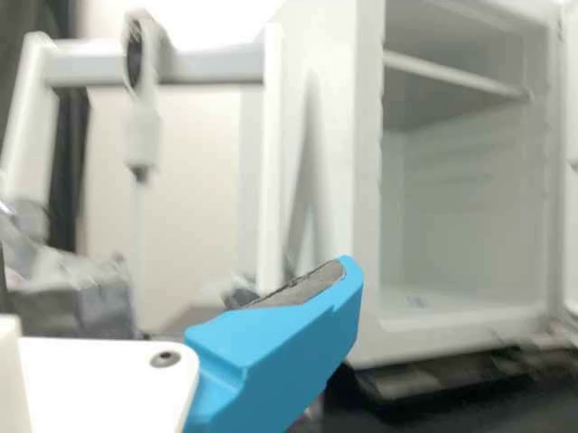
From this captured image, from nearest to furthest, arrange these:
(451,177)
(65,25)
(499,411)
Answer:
(499,411)
(451,177)
(65,25)

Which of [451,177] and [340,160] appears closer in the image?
[340,160]

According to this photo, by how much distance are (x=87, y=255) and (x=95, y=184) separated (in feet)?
0.748

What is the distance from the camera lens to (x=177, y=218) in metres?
1.226

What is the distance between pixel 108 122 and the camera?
1245 millimetres

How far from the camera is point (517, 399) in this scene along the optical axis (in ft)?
1.236

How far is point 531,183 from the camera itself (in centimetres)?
48.6

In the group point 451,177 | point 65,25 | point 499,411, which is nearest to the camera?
point 499,411

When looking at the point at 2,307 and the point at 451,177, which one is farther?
the point at 451,177

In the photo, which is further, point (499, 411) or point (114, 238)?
point (114, 238)

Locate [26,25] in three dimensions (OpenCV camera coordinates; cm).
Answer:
(-71.8, -51.7, 107.3)

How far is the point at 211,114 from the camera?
47.98 inches

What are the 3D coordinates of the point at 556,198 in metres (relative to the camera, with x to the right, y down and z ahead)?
(0.310, -0.022, 0.467)

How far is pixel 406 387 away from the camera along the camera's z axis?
0.350 m

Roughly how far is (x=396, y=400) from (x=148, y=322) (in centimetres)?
105.5

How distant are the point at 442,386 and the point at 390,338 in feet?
0.199

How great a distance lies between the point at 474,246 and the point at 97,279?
0.470 metres

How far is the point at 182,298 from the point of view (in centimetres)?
122.3

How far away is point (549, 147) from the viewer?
46.8 cm

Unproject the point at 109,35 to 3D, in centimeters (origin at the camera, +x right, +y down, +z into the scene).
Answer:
(-56.5, -56.1, 123.2)

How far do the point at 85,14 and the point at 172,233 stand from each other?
72.8 cm

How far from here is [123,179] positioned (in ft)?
4.073

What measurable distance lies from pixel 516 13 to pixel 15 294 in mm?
609
